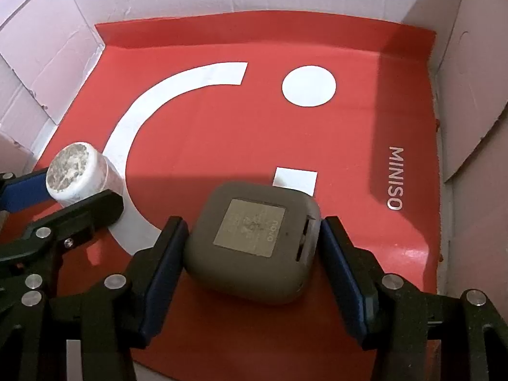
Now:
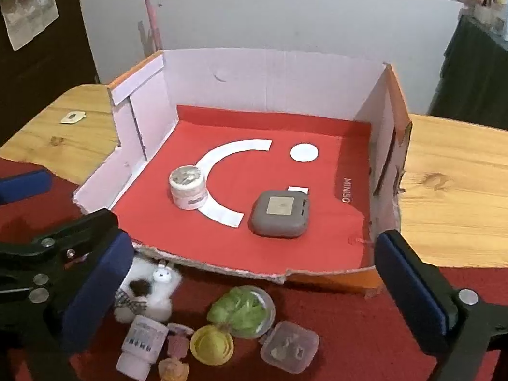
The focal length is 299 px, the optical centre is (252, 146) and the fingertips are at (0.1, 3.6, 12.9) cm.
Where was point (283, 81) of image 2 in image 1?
out of view
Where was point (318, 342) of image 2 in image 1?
out of view
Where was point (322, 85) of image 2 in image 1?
out of view
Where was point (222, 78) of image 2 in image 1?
out of view
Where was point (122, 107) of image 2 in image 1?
out of view
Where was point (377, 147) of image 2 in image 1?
[448, 80]
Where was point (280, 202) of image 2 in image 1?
[250, 219]
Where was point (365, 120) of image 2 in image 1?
[425, 23]
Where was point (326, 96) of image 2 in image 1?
out of view
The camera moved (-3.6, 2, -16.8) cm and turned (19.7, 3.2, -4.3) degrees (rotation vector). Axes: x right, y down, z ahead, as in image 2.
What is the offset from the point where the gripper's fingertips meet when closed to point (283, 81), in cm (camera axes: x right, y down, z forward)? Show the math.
Same point in image 1: out of view, so can't triangulate
Depth by eye ≈ 34.3 cm
Right of the camera ≈ 3.7 cm
Down from the camera ≈ -7.6 cm
Offset = (right, down, depth) - fingertips = (3.7, -7.6, 34.3) - (0.1, 3.6, 12.9) = (3.6, -11.2, 21.4) cm
Is that point where the fingertips would close? no
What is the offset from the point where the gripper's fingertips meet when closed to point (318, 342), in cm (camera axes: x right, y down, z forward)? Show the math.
Same point in image 1: out of view, so can't triangulate
Depth by eye ≈ 17.0 cm
Right of the camera ≈ 4.6 cm
Down from the camera ≈ 13.5 cm
Offset = (right, down, depth) - fingertips = (4.6, 13.5, 17.0) - (0.1, 3.6, 12.9) = (4.5, 9.9, 4.1) cm
Is that point where the fingertips would close? no
